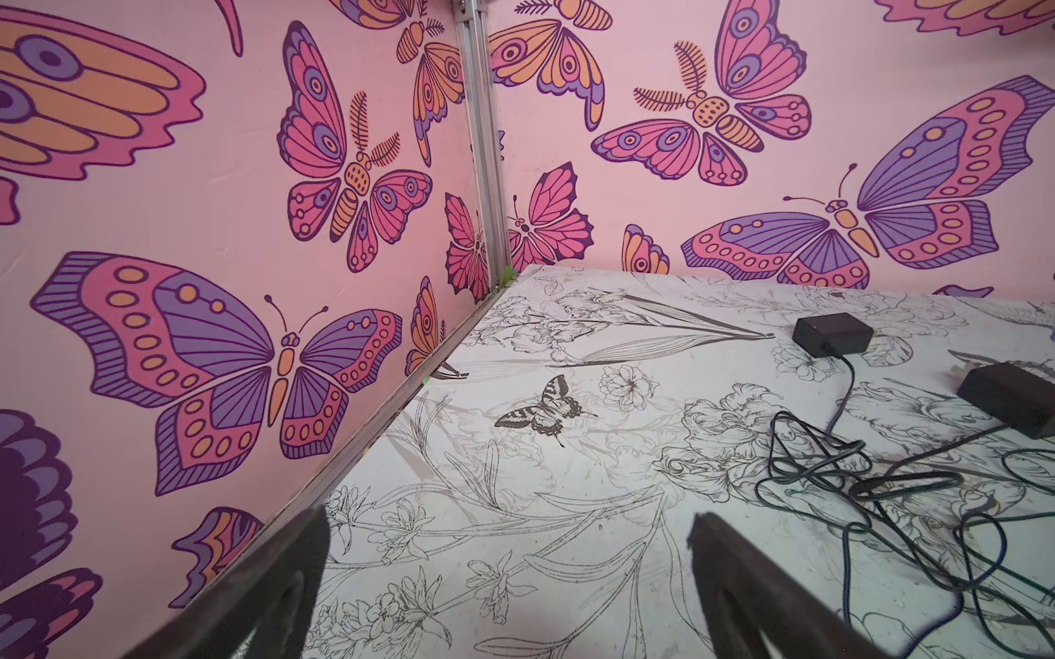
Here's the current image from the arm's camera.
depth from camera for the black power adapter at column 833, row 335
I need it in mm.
~352mm

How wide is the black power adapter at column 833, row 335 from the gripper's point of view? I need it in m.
~0.042m

